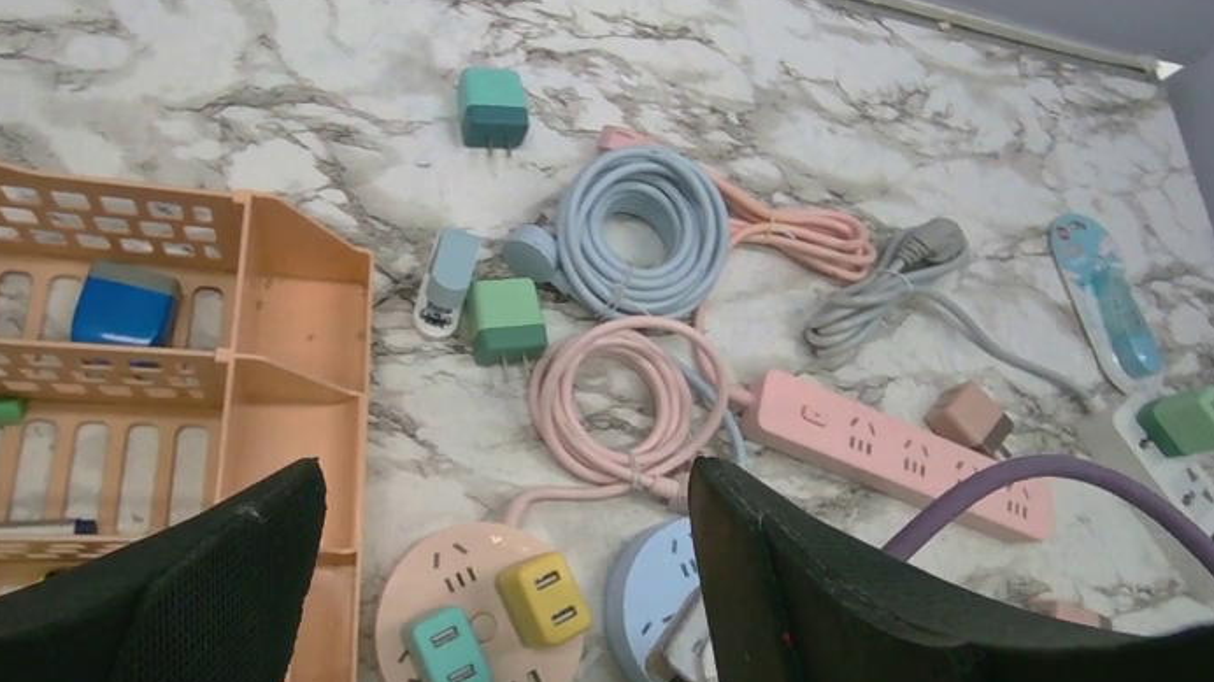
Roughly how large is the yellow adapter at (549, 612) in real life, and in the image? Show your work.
True span ≈ 4.2 cm
Endpoints: (525, 560), (564, 644)
Span in the image = √((564 - 525)² + (644 - 560)²) = 93 px
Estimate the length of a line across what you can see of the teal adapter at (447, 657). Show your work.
True span ≈ 2.9 cm
Endpoints: (419, 670), (480, 643)
Span in the image = √((480 - 419)² + (670 - 643)²) = 67 px
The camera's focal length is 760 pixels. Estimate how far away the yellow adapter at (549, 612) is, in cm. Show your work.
Depth = focal length × true span / span in the image = 760 × 4.2 / 93 = 34.3 cm
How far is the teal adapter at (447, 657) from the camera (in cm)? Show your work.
Depth = focal length × true span / span in the image = 760 × 2.9 / 67 = 32.9 cm
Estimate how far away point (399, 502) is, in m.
0.421
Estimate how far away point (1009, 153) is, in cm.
66.5
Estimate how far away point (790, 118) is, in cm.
60.1
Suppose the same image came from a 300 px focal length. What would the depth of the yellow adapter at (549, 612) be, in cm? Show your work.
Depth = focal length × true span / span in the image = 300 × 4.2 / 93 = 13.5 cm
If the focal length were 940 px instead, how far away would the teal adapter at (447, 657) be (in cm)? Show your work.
Depth = focal length × true span / span in the image = 940 × 2.9 / 67 = 40.7 cm
